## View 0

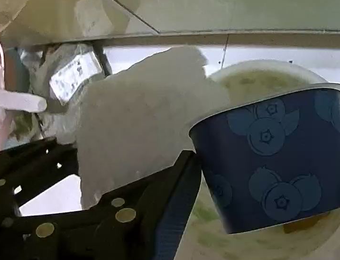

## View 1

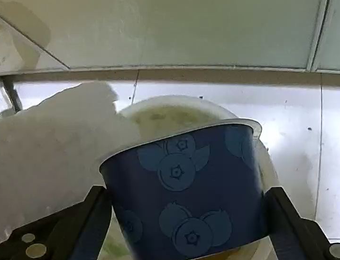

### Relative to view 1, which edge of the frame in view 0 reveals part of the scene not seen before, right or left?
left

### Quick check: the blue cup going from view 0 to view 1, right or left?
left

